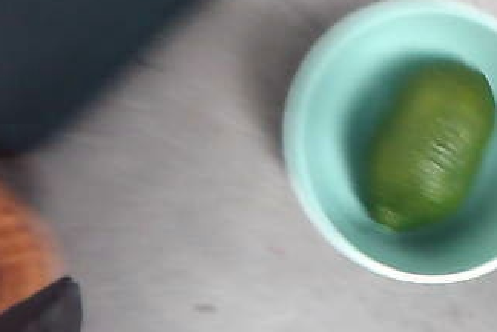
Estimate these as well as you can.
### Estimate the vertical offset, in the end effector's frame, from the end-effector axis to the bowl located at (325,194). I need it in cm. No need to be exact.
7 cm down

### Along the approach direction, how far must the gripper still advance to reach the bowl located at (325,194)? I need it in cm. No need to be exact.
18 cm

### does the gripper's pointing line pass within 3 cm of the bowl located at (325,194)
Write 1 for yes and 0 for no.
0

